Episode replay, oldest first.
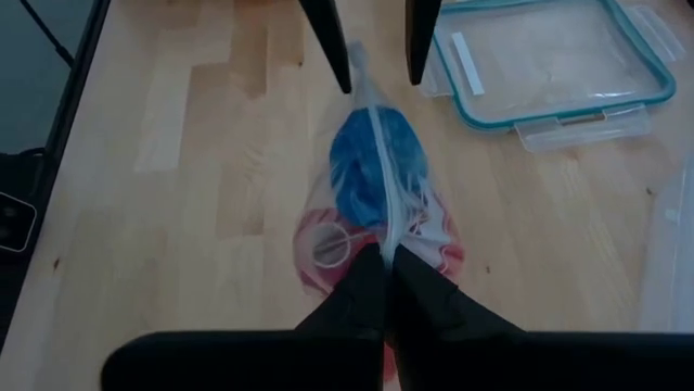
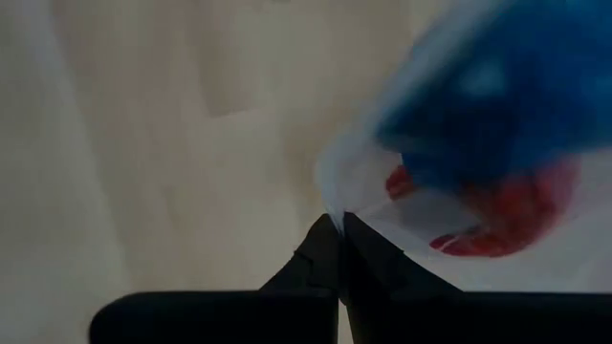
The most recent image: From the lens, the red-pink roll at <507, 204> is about 0.158 m away.
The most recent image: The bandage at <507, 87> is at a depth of 0.149 m.
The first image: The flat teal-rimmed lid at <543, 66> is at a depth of 0.385 m.
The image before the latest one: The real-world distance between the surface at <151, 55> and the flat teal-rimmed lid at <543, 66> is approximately 0.446 m.
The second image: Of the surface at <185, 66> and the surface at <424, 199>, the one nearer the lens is the surface at <424, 199>.
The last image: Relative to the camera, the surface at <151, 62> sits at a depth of 0.192 m.
